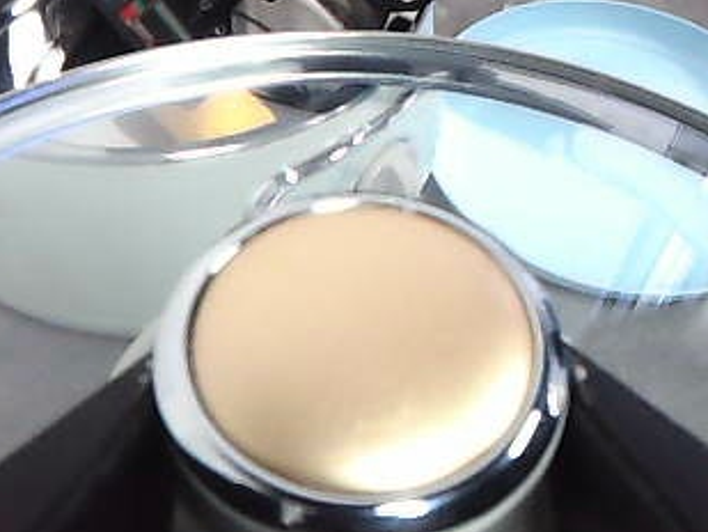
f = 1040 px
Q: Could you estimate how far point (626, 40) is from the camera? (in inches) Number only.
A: 22.6
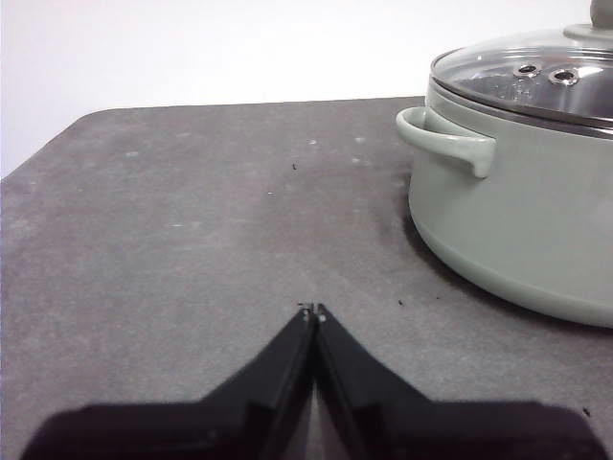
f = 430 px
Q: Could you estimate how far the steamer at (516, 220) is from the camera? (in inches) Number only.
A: 10.0
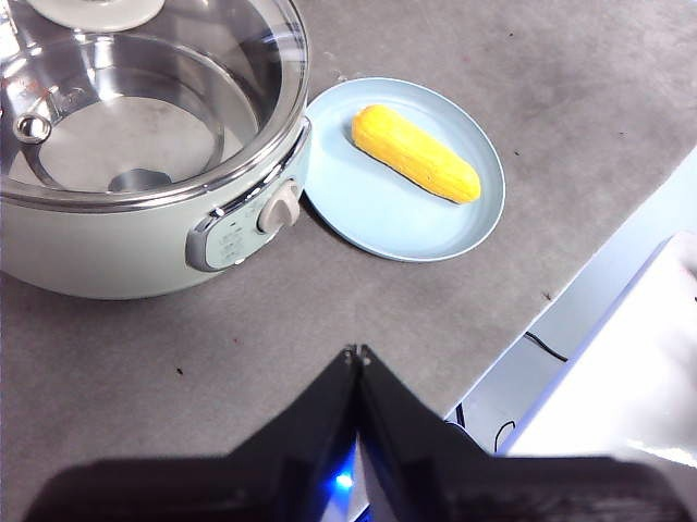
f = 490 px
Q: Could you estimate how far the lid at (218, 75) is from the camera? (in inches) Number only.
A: 15.6
